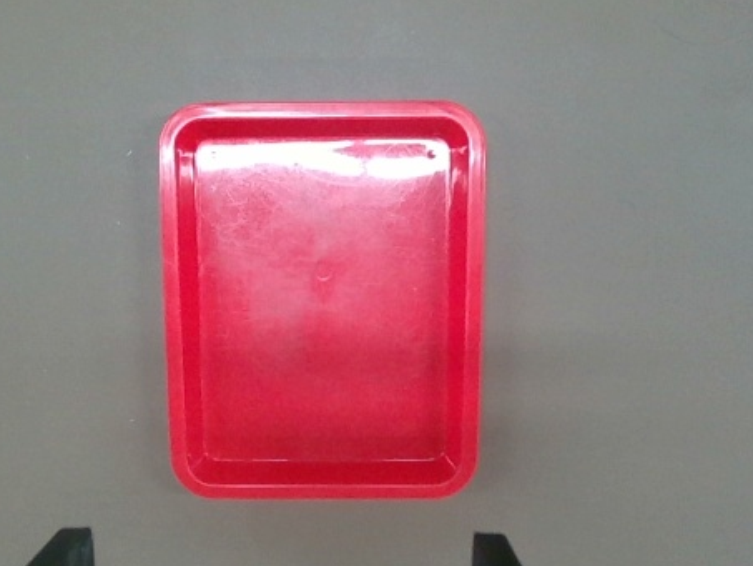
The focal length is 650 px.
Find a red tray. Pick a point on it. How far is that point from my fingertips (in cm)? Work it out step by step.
Where the fingertips would meet: at (289, 546), depth ≈ 16.4 cm
Red tray: at (321, 225), depth ≈ 55.5 cm
Ahead = object depth - fingertip depth = 55.5 - 16.4 = 39.1 cm
Right of the fingertips ≈ 0.2 cm
Down from the fingertips ≈ -13.4 cm
Straight-line distance = √(ahead² + right² + down²) = √(39.1² + 0.2² + (-13.4)²) = 41.3 cm
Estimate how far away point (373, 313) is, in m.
0.564
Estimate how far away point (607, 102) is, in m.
0.540
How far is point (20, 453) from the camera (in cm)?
58.9
